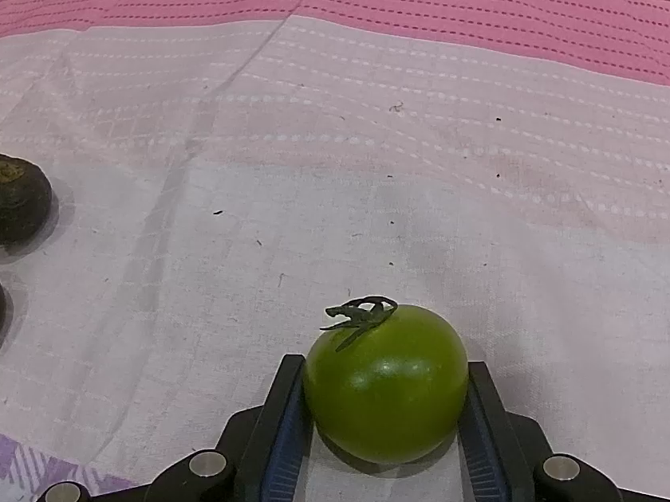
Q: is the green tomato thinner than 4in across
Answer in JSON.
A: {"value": true}
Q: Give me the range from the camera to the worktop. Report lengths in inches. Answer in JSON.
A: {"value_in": 6.8}
